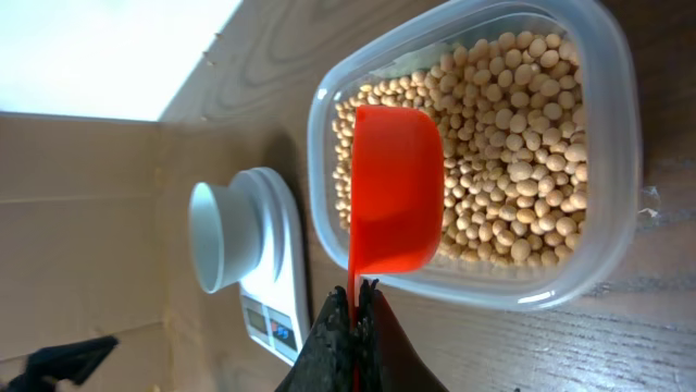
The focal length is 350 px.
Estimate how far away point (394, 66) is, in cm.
17.6
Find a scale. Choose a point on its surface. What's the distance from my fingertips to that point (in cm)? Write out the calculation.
Where the fingertips would meet: pixel (343, 324), depth: about 9.5 cm
Scale: pixel (274, 289), depth: about 38.8 cm
Ahead = object depth - fingertip depth = 38.8 - 9.5 = 29.3 cm
Right of the fingertips: about -7.7 cm
Down from the fingertips: about 6.9 cm
Straight-line distance = sqrt(ahead^2 + right^2 + down^2) = sqrt(29.3^2 + (-7.7)^2 + 6.9^2) = 31.1 cm
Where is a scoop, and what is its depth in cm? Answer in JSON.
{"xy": [397, 183], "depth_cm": 9.7}
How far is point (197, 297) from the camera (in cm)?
76.7
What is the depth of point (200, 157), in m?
0.695
